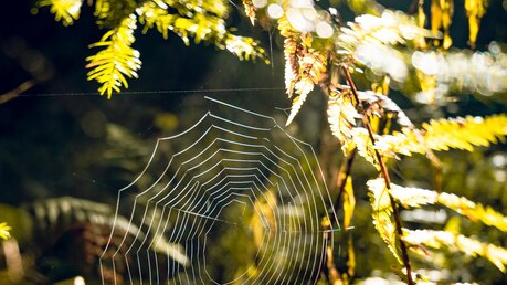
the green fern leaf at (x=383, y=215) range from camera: 26 in
